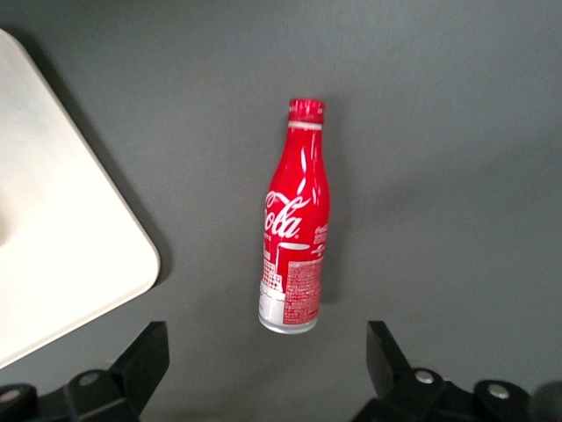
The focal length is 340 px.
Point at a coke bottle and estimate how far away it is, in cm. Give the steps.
Position in the image: (297, 198)
Edges: (289, 333), (304, 98)
Size in the image = √((304 − 289)² + (333 − 98)²) = 235 px
Real size ≈ 18.6 cm
Distance from the camera = focal length × real size / size in the image = 340 × 18.6 / 235 = 26.9 cm
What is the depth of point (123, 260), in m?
0.327
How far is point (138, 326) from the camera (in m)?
0.344
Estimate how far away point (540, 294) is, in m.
0.306
